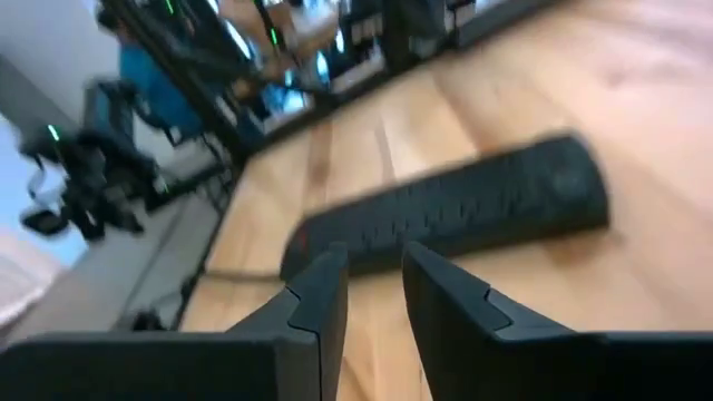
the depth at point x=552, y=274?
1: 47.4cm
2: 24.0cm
2
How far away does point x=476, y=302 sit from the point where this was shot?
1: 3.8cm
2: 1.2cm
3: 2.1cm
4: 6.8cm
4
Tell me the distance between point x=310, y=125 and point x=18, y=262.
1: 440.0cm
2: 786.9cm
1
